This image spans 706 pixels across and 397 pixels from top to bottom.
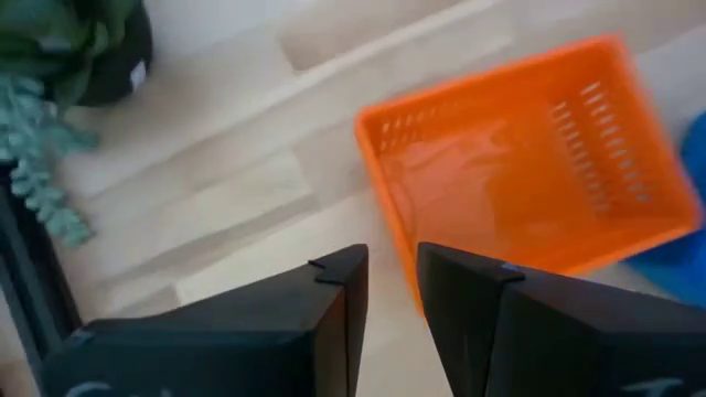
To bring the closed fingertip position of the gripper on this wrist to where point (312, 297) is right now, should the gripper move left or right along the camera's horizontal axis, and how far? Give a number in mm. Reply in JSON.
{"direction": "left", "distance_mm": 17}

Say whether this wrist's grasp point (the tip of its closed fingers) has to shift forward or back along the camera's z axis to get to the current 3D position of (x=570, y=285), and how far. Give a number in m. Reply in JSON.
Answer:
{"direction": "back", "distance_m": 0.052}

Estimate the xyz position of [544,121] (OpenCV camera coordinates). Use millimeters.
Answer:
(133, -56, 250)

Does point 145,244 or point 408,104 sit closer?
point 408,104

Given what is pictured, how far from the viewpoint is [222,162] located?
0.786 ft

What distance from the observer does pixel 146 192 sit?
0.233 m

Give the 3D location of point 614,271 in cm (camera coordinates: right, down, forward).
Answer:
(17.7, 4.8, 24.1)

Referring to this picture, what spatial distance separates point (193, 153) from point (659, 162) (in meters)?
0.277

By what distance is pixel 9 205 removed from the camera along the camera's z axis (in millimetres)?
213

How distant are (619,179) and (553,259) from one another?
0.066m

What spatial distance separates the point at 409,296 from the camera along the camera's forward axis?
0.234 metres

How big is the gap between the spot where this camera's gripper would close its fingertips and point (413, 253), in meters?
0.128

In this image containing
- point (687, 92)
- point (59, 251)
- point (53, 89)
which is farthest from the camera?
point (687, 92)

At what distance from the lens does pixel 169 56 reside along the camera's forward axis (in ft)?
0.816

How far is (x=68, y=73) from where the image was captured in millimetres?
179

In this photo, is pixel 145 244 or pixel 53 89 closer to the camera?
pixel 53 89

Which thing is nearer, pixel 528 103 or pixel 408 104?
pixel 408 104

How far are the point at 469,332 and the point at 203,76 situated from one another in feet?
0.817

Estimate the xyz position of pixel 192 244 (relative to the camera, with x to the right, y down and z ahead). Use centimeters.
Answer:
(-10.6, 2.7, 23.0)

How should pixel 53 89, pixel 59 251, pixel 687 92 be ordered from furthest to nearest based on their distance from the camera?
pixel 687 92 > pixel 59 251 > pixel 53 89

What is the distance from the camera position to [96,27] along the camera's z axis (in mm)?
172

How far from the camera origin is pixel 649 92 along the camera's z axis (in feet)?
0.880

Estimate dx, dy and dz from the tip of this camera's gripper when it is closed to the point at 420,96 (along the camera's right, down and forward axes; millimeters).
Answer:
(24, -74, 77)

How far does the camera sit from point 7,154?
0.208m

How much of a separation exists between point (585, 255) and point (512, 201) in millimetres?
61

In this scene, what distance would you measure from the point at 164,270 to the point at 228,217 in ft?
0.169

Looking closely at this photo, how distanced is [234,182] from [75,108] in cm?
11.9
